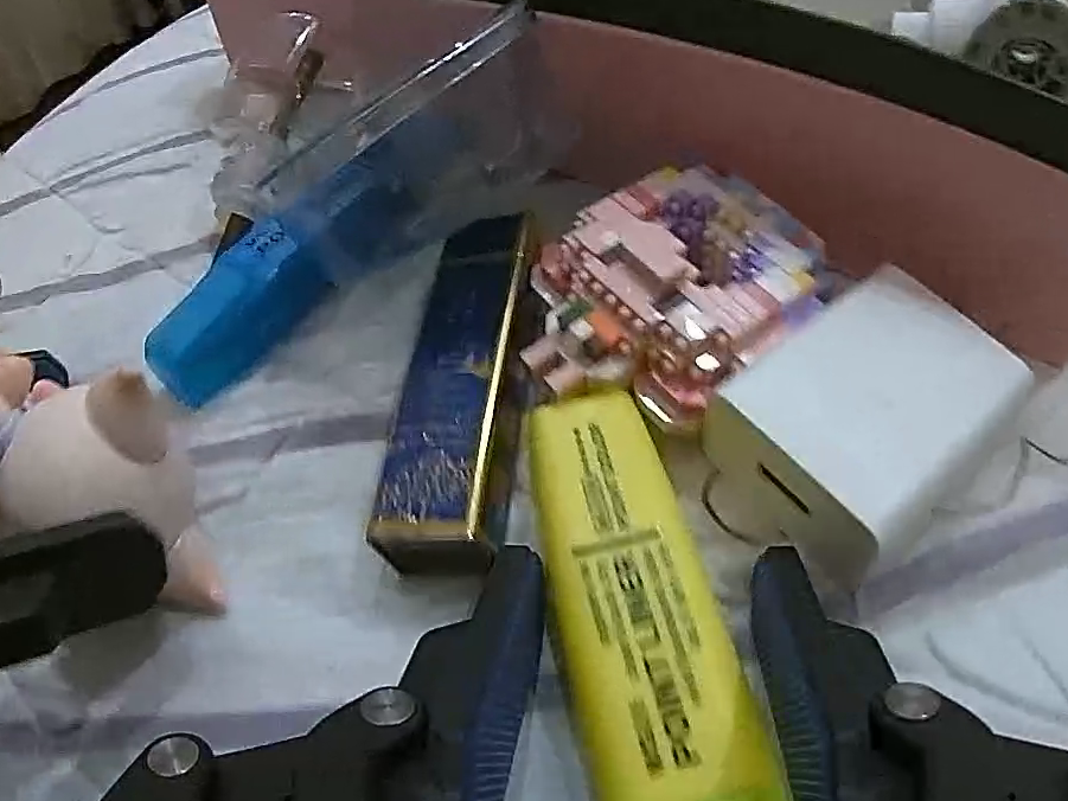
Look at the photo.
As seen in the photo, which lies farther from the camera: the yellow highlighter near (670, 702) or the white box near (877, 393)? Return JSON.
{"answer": "white box"}
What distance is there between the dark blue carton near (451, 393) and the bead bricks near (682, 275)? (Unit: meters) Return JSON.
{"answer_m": 0.047}
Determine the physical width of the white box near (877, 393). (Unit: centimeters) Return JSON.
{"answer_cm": 3.9}
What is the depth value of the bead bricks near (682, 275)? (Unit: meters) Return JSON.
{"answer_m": 0.133}
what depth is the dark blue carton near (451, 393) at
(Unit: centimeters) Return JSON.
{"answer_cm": 12.8}
